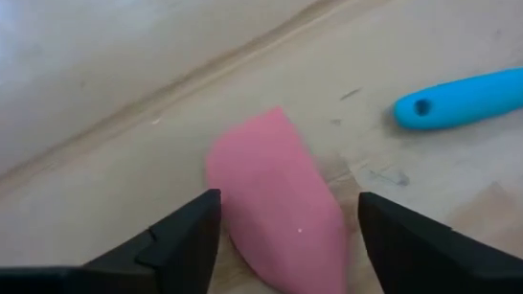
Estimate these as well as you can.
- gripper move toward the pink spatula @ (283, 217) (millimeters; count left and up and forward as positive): [+2, -10, +6]
